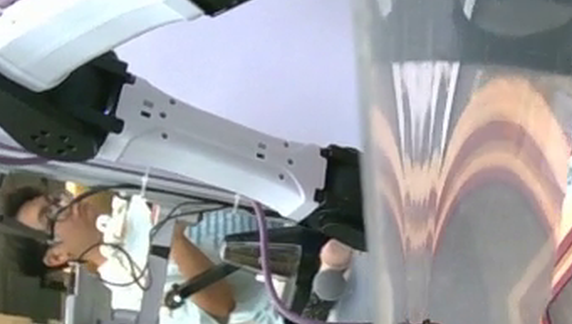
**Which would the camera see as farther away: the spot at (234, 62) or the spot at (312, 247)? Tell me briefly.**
the spot at (312, 247)

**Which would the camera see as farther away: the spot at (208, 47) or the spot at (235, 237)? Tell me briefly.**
the spot at (235, 237)

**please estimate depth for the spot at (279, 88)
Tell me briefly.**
About 1042 mm.

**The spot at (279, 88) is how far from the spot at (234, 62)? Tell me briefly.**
Best guess: 69 mm.

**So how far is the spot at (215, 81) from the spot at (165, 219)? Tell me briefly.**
Just about 220 mm.

